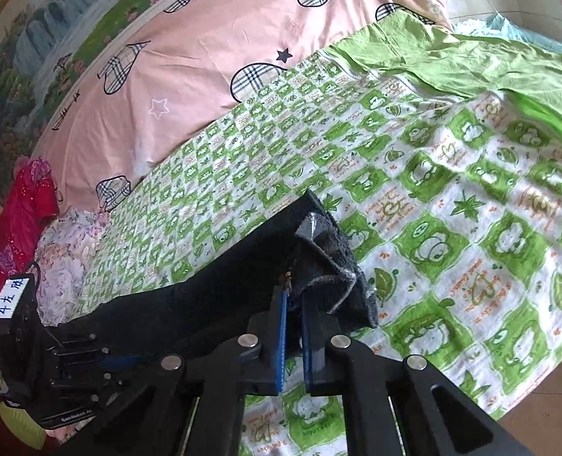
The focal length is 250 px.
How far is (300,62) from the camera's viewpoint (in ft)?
1.799

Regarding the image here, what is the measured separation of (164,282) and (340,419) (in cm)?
30.1

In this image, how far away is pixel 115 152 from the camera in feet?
1.986

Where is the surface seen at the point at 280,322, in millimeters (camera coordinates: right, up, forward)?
(-1, -36, 91)

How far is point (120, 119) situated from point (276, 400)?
0.749 meters

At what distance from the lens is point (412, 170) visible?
0.621 ft

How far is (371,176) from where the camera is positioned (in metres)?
0.214

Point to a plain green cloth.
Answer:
(475, 63)

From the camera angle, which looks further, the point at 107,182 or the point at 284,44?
the point at 107,182

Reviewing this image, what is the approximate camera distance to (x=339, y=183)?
0.237 meters

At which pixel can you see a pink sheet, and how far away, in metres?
(213, 43), 0.511 metres

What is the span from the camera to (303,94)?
49.5 cm

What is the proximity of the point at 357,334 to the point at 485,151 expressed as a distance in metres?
0.188

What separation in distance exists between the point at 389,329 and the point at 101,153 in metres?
0.824

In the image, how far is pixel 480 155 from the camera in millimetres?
156

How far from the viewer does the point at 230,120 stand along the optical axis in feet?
1.884

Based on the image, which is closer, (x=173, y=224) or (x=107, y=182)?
(x=173, y=224)

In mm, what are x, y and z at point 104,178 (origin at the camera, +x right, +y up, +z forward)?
(-564, 157, 632)

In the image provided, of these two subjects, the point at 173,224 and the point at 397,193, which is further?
the point at 173,224
